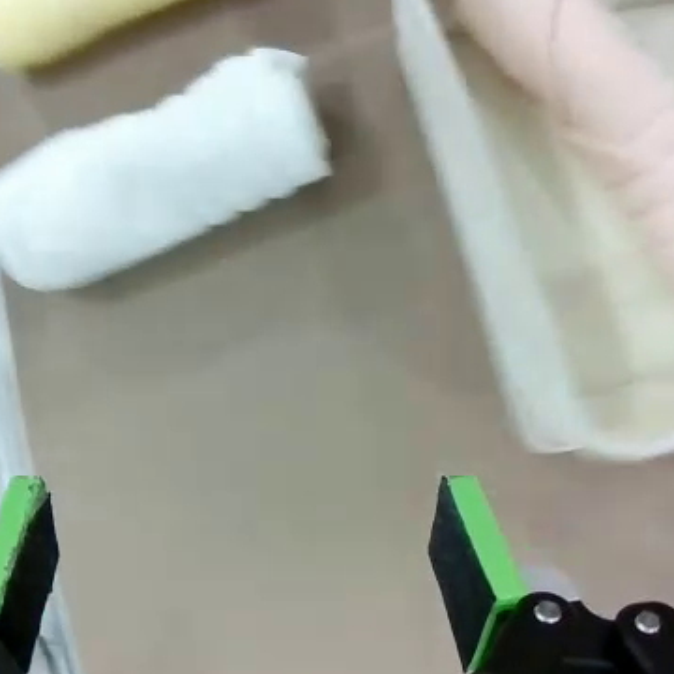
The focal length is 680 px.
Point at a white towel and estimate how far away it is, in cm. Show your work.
Position in the image: (109, 193)
Opposite edges: (129, 112), (186, 238)
Apparent span = √((186 - 129)² + (238 - 112)²) = 138 px
True span ≈ 8.0 cm
Distance from the camera = focal length × true span / apparent span = 680 × 8.0 / 138 = 39.4 cm
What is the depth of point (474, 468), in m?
0.370
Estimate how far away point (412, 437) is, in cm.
38.1
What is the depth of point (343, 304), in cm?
40.0
